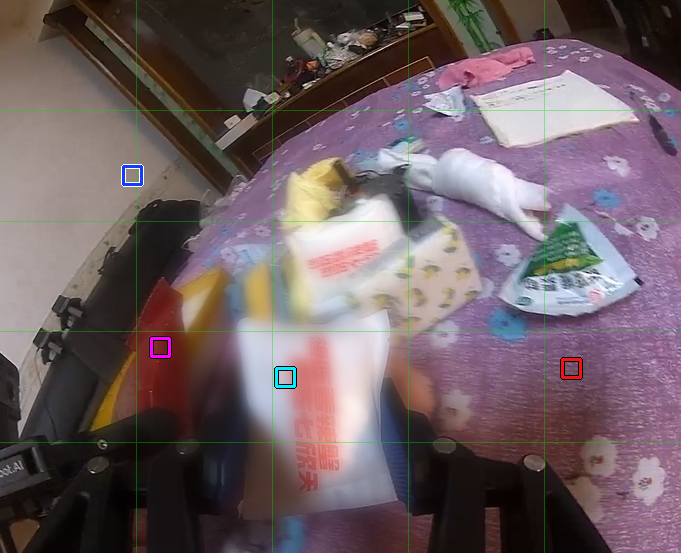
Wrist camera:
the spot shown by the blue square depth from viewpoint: 1.50 meters
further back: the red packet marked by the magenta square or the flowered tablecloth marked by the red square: the red packet
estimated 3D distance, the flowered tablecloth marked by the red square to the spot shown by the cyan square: 0.14 meters
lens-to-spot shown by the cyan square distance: 0.11 meters
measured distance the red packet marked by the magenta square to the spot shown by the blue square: 1.87 meters
